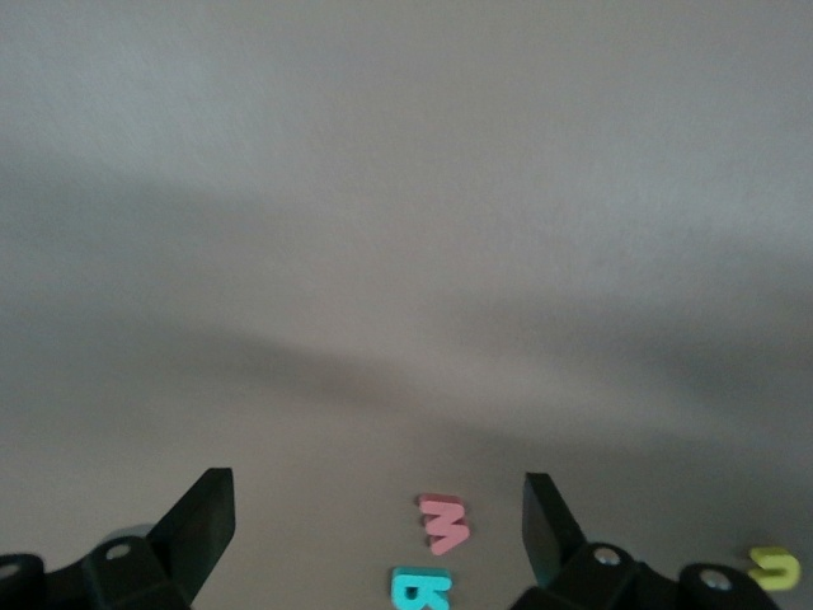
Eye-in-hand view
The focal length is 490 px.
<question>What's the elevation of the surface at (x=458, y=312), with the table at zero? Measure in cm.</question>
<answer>0.0 cm</answer>
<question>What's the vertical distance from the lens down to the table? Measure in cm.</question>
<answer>26.1 cm</answer>
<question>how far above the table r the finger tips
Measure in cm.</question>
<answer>11.1 cm</answer>
